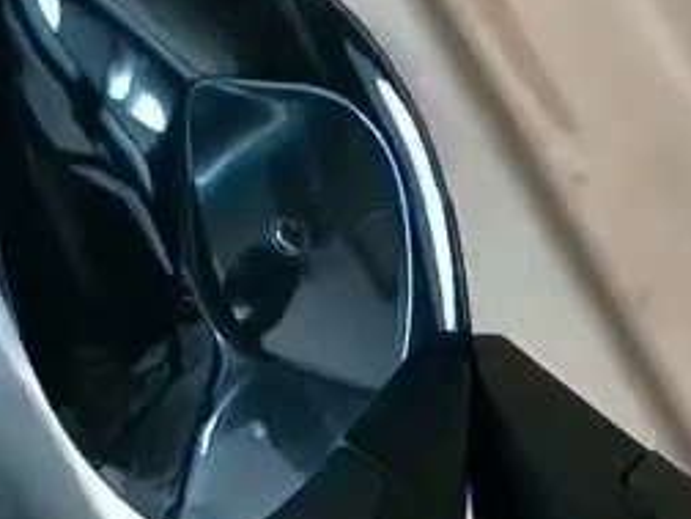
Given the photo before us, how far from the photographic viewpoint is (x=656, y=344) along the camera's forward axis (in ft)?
0.995

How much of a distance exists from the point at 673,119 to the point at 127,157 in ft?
0.648

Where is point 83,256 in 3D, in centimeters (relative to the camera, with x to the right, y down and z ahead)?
(-3.9, -0.1, 13.7)

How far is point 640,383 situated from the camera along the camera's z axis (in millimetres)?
313

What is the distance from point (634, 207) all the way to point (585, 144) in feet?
0.088

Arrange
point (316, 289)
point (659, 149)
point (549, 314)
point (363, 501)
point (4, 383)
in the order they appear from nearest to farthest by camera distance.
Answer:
point (363, 501) → point (316, 289) → point (659, 149) → point (549, 314) → point (4, 383)

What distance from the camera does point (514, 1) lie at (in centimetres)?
29.3

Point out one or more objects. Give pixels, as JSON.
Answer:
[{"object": "glossy black leaf-like mini plate", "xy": [215, 234]}]

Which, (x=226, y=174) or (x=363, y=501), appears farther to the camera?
(x=226, y=174)

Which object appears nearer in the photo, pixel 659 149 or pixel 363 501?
pixel 363 501

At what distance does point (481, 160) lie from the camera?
0.323 m

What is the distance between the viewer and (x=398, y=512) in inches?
2.52

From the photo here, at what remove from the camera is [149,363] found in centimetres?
13.7

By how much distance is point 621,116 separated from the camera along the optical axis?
0.283 meters

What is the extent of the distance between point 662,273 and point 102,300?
0.211 metres

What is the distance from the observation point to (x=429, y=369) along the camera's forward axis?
0.306ft

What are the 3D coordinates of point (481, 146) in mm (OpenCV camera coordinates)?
(50, -41, 320)

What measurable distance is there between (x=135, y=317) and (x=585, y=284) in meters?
0.212
